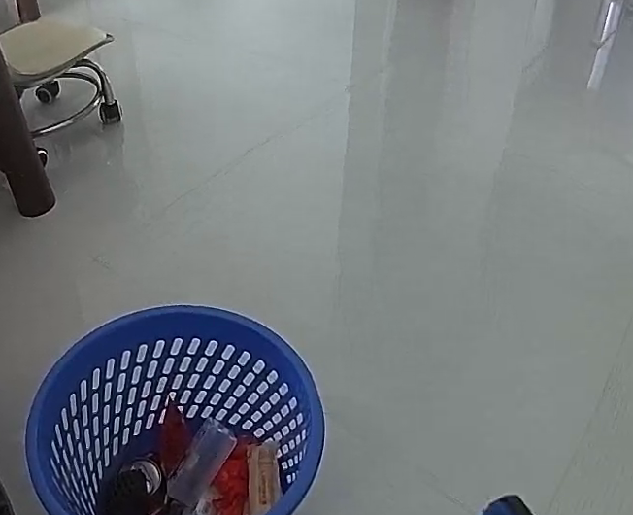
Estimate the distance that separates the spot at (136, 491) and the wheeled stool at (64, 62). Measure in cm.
84

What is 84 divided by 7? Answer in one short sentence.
84 divided by 7 is 12.

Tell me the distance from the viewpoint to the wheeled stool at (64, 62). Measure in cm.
105

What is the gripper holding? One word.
Nothing

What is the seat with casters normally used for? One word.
Sitting

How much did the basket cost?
Can't tell from the photo.

